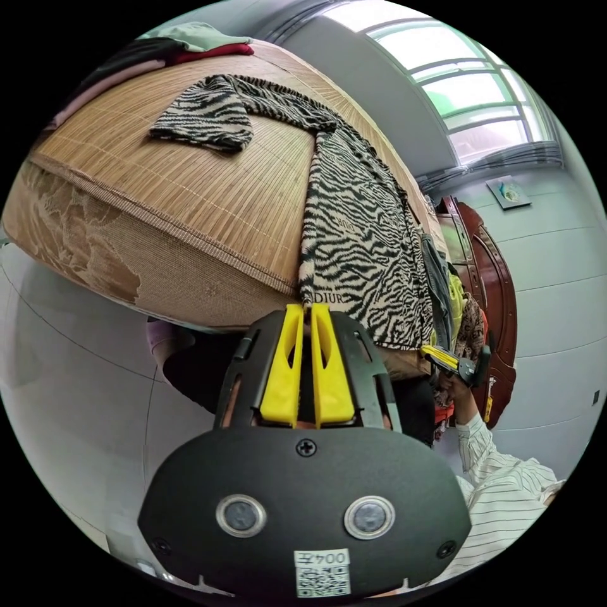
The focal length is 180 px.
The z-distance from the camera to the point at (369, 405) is 0.064m.
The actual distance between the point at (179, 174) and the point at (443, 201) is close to 2.545m.
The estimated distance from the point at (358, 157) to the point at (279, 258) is 0.607m.
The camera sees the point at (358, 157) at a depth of 0.493m.
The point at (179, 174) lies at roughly 0.127m from the camera.
